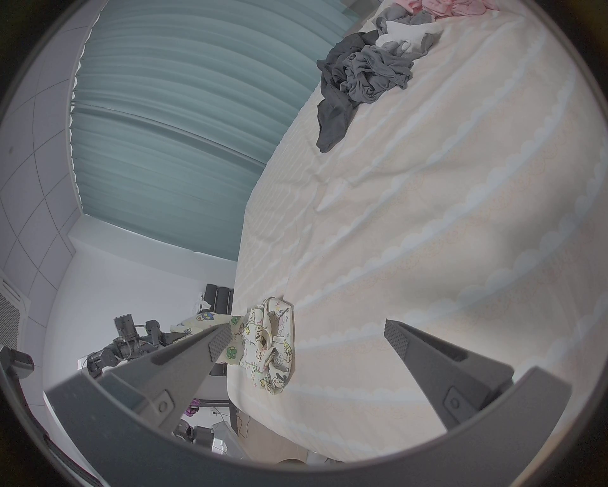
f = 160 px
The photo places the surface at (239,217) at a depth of 1.93 m.
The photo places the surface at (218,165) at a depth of 1.39 m.
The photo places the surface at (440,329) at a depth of 0.11 m.
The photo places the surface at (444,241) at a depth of 0.13 m.
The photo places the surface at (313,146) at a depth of 0.49 m.
